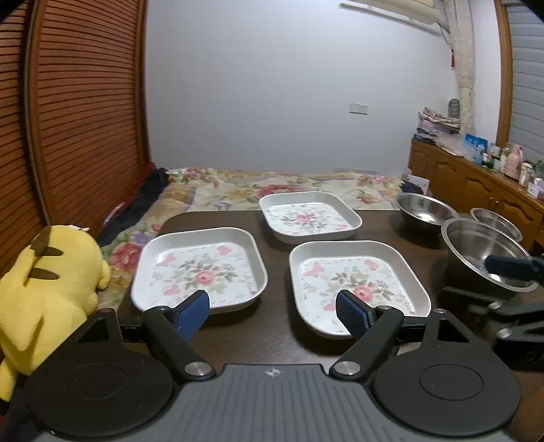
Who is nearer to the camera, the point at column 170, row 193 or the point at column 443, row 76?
The point at column 170, row 193
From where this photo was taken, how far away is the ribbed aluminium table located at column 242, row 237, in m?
Not found
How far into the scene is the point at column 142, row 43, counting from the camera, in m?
0.802 meters
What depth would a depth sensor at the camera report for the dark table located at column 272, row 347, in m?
0.205 meters
